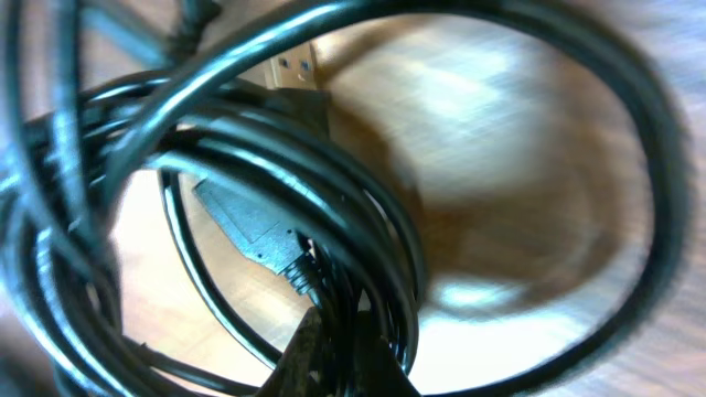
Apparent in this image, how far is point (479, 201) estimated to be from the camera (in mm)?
88

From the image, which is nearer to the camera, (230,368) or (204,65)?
(204,65)

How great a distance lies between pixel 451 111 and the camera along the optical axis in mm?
83

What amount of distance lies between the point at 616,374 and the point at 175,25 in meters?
0.157

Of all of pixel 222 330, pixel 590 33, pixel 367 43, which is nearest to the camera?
pixel 590 33

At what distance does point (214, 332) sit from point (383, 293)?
112 millimetres

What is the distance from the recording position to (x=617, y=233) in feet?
0.251

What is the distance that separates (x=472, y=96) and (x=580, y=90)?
21mm

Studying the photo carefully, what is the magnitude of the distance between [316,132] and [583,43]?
58mm

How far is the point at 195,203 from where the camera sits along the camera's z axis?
13.8cm

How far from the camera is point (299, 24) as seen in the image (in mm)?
75

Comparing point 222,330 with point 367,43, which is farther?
point 222,330

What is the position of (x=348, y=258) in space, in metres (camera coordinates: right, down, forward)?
(0.000, 0.015, 0.088)

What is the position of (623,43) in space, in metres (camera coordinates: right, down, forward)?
(0.050, -0.028, 0.065)

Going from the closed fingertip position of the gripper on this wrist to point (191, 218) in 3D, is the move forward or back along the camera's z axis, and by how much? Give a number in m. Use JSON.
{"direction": "forward", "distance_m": 0.049}

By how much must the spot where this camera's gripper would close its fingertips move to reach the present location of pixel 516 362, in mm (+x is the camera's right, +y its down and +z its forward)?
(47, 12, 5)

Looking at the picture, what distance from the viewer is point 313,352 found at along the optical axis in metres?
0.068

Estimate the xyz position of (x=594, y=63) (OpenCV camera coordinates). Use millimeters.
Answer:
(46, -25, 68)

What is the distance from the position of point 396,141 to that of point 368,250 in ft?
0.094

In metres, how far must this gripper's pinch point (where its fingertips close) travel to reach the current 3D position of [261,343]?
0.057

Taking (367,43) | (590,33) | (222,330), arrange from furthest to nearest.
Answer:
(222,330)
(367,43)
(590,33)

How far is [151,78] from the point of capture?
3.50 inches

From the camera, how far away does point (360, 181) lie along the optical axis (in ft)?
0.293

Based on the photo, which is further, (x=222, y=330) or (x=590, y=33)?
(x=222, y=330)

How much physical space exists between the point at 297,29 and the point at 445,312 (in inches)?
3.33

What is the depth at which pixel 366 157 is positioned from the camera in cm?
9.8

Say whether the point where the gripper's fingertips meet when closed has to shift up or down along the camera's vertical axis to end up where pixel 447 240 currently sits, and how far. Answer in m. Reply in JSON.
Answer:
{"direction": "up", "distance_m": 0.023}
